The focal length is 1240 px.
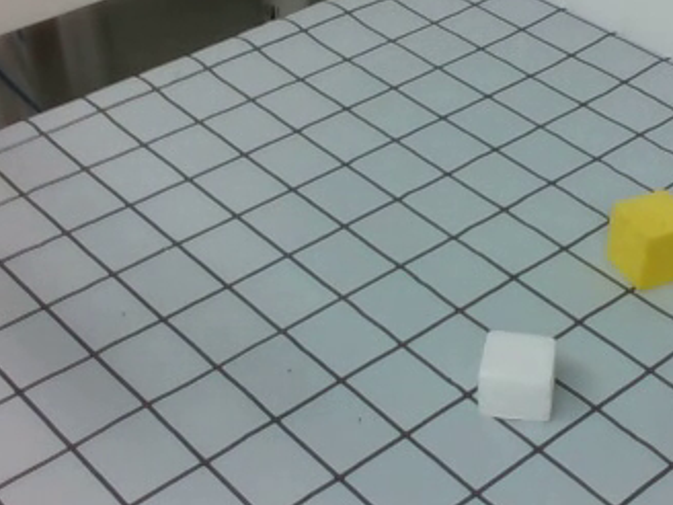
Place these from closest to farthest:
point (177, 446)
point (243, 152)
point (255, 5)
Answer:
point (177, 446) < point (243, 152) < point (255, 5)

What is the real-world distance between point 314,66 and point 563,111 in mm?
161

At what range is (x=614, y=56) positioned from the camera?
31.43 inches

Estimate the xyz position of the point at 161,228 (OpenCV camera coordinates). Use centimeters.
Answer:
(-9.3, -1.2, 67.2)

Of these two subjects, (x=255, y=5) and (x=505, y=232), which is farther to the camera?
(x=255, y=5)

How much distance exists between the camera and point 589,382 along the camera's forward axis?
570mm

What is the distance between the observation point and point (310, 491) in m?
0.526

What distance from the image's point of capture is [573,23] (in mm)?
837

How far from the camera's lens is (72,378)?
58.5 cm

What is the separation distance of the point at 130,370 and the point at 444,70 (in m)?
0.311

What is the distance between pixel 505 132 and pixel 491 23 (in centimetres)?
13.1

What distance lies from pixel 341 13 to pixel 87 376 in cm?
36.4

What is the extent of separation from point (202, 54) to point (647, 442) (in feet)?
1.332

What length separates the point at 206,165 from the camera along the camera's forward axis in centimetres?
71.5

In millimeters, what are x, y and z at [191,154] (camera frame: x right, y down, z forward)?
(-82, -56, 725)

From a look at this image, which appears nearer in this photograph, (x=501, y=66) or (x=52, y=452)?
(x=52, y=452)

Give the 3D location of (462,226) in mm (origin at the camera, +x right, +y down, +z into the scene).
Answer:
(68, -14, 666)

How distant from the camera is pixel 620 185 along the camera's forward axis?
0.691 m

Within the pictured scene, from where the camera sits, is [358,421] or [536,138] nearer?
[358,421]

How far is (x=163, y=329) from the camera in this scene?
609mm

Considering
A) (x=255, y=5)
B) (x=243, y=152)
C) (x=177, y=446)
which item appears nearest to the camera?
(x=177, y=446)

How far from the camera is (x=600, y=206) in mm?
676

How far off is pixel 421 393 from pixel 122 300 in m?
0.162
